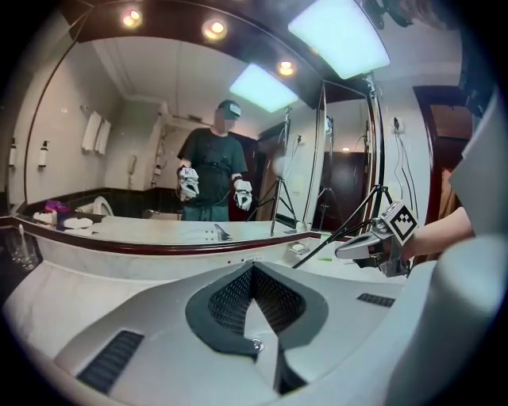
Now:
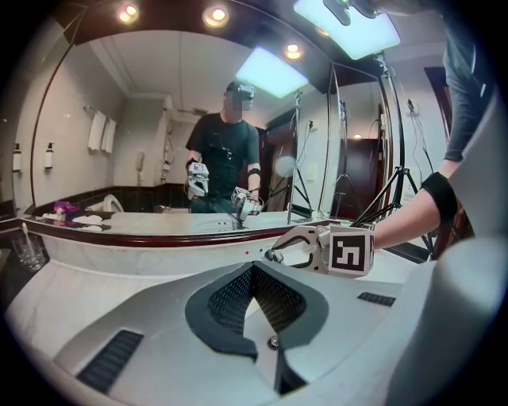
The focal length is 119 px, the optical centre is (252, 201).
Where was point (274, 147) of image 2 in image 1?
[265, 156]
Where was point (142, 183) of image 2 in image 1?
[132, 186]
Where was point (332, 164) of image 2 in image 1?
[317, 178]
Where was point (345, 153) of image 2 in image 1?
[330, 168]
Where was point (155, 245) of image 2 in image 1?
[146, 253]
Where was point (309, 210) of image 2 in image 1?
[294, 221]
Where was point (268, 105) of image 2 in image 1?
[260, 117]
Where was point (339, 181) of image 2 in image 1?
[322, 196]
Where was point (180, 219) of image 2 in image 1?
[169, 226]
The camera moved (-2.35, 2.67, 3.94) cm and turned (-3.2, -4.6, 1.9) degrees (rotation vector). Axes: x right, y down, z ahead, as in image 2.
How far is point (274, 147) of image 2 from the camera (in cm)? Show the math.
In image 1: (265, 156)
Lens distortion: small
With the camera's turn undone = (265, 156) rotated by (3.2, 4.6, -1.9) degrees = (274, 147)
Disparity in x = 274 - 274 = 0 px, too small to triangulate
Estimated depth ~ 188.8 cm
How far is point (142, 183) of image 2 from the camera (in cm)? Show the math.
In image 1: (132, 186)
Lens distortion: too large to triangulate
Estimated depth ~ 120.8 cm
